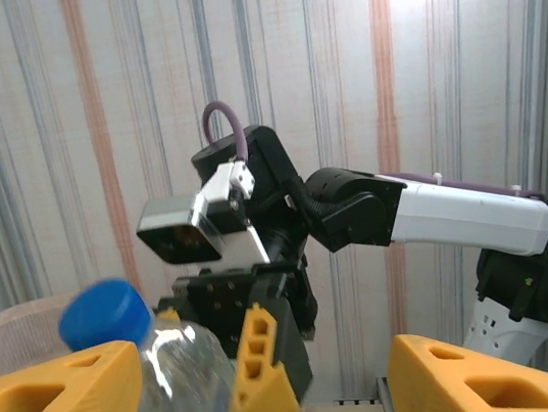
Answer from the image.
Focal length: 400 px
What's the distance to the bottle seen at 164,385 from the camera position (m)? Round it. 0.16
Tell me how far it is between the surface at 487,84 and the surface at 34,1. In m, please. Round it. 0.79
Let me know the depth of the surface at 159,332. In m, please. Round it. 0.16
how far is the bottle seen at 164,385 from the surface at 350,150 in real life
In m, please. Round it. 0.61
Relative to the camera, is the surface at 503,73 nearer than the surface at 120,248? yep
